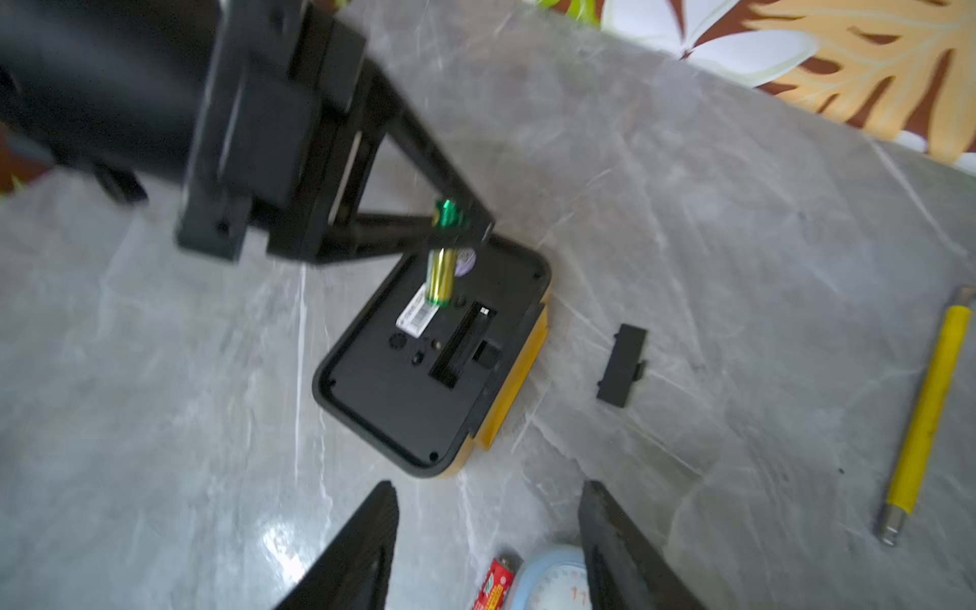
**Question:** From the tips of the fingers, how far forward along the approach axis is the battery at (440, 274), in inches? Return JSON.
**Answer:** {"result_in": 3.7}

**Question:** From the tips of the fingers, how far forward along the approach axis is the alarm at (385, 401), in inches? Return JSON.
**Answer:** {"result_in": 3.6}

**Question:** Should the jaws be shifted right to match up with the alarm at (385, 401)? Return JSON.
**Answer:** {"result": false}

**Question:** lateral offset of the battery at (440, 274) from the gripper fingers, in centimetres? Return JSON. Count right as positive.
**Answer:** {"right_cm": -2.3}

